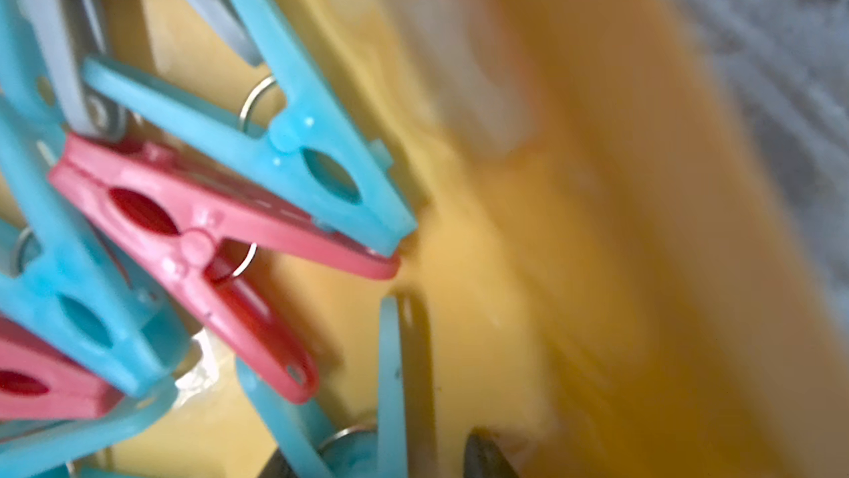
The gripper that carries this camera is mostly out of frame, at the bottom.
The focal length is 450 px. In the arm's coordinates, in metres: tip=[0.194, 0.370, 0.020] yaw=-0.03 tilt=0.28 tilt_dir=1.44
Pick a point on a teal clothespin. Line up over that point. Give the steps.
Teal clothespin: at (346, 463)
Spot straight below the gripper: (391, 465)
Error right in the image ≈ -0.009 m
Error up in the image ≈ 0.006 m
Image right, in the arm's axes = (cos(yaw), sin(yaw)) = (cos(-0.03), sin(-0.03)) = (1.000, -0.030)
Image up, in the arm's axes = (-sin(yaw), cos(yaw)) = (0.030, 1.000)
Move = error right · image right + error up · image up = -0.009 · (1.000, -0.030) + 0.006 · (0.030, 1.000) = (-0.009, 0.006) m
New position = tip + move = (0.194, 0.370) + (-0.009, 0.006) = (0.185, 0.376) m
Distance to move = √((-0.009)² + 0.006²) = 0.011 m
Lined up before the move (within 0.02 m)? 0.011 < 0.02, so yes
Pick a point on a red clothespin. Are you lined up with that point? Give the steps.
Red clothespin: at (168, 206)
Spot straight below the gripper: (391, 465)
Error right in the image ≈ -0.037 m
Error up in the image ≈ 0.055 m
Image right, in the arm's axes = (cos(yaw), sin(yaw)) = (cos(-0.03), sin(-0.03)) = (1.000, -0.030)
Image up, in the arm's axes = (-sin(yaw), cos(yaw)) = (0.030, 1.000)
Move = error right · image right + error up · image up = -0.037 · (1.000, -0.030) + 0.055 · (0.030, 1.000) = (-0.035, 0.056) m
New position = tip + move = (0.194, 0.370) + (-0.035, 0.056) = (0.159, 0.426) m
Distance to move = √((-0.035)² + 0.056²) = 0.066 m
Lined up (within 0.02 m)? 0.066 ≥ 0.02, so no
